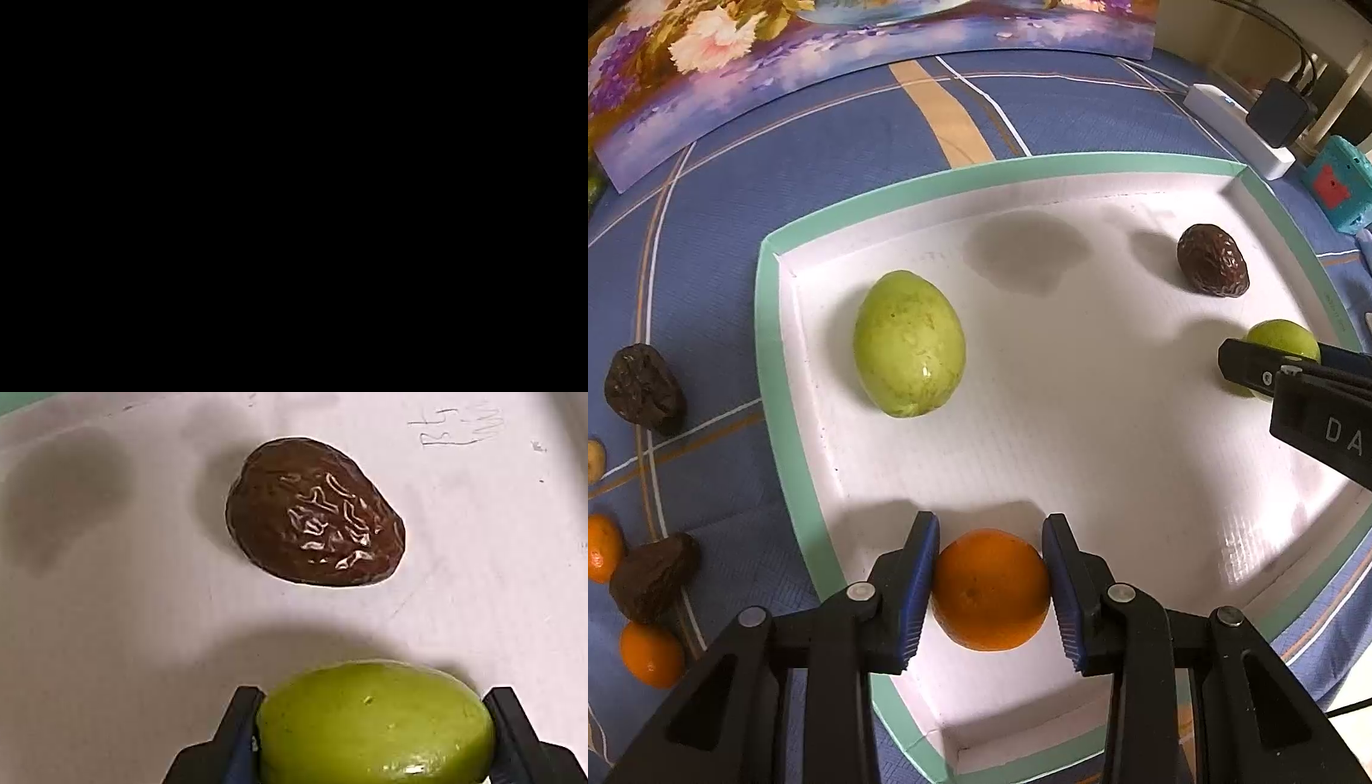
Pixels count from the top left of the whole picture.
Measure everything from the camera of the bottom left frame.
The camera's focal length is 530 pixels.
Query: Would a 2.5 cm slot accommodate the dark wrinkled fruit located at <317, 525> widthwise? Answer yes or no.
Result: no
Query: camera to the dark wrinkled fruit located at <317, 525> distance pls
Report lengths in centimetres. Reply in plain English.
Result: The dark wrinkled fruit located at <317, 525> sits 12.2 cm from the camera.
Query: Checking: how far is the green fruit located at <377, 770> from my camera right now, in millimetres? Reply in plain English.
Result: From the viewpoint of this photo, the green fruit located at <377, 770> is 92 mm away.
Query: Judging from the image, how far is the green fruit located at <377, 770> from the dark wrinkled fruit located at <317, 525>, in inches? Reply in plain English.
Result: The 3D distance between the green fruit located at <377, 770> and the dark wrinkled fruit located at <317, 525> comes to 2.3 in.
